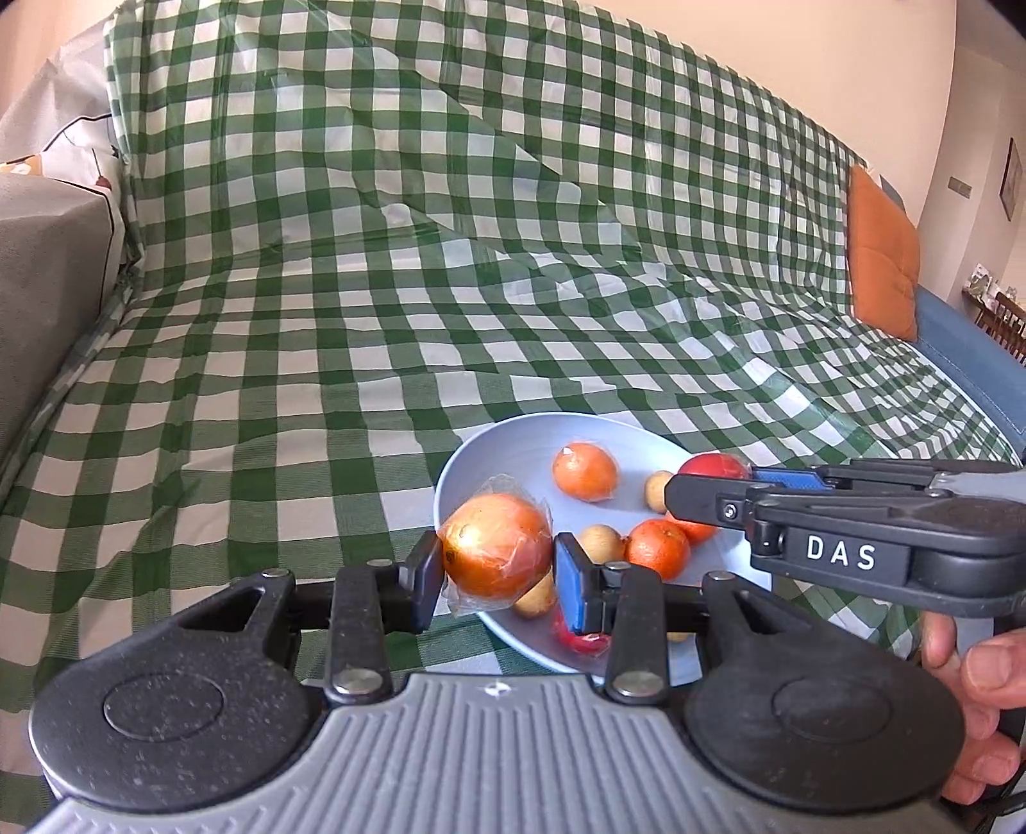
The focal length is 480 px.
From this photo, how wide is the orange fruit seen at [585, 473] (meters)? 0.041
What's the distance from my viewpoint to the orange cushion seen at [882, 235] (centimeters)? 86.9
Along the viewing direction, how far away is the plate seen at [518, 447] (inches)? 12.2
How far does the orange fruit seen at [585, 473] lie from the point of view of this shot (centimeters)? 28.1
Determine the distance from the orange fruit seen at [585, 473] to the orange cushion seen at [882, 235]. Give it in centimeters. 122.9
